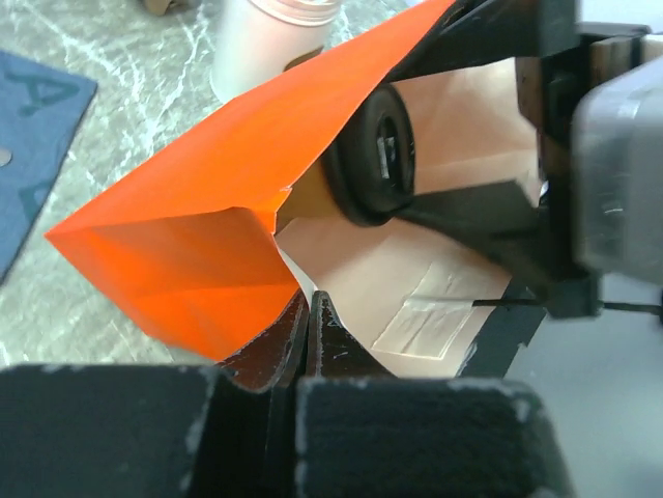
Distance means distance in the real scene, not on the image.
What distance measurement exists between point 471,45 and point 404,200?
0.096 m

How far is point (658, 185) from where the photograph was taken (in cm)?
7.0

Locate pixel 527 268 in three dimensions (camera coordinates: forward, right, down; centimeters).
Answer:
(16.2, 7.9, 0.7)

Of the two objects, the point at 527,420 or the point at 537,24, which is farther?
the point at 537,24

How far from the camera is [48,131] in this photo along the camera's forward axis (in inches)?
14.42

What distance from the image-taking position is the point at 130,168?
38.6 centimetres

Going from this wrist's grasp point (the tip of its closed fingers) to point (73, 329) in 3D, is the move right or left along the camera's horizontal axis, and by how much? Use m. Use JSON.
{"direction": "left", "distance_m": 0.196}

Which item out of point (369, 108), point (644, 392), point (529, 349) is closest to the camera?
point (369, 108)

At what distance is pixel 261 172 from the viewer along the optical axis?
0.432 ft

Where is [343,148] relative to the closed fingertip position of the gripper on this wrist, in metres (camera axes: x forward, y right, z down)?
(0.045, 0.012, -0.067)

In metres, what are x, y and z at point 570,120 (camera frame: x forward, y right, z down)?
(0.156, 0.094, -0.051)

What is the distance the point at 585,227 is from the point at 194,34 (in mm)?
518

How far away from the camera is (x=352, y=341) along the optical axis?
0.096 metres

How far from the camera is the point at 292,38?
0.369 metres

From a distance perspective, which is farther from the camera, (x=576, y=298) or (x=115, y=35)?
(x=115, y=35)

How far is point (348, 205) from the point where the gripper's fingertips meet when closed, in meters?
0.072

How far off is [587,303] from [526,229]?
4.3cm

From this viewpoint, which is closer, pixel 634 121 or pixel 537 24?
pixel 634 121

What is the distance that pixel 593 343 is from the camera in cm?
53.5

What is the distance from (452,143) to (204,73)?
1.114ft

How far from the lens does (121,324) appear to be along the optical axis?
33.1 cm

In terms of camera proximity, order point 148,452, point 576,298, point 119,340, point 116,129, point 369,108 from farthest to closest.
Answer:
1. point 116,129
2. point 119,340
3. point 369,108
4. point 576,298
5. point 148,452

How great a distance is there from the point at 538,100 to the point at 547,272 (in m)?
0.071

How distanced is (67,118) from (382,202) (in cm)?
33.6

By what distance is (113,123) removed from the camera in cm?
39.7

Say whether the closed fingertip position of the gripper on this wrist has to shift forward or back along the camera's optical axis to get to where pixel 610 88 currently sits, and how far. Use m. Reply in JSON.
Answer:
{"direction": "back", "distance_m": 0.071}

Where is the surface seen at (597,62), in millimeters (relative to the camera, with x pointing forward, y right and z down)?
(120, 80, -56)
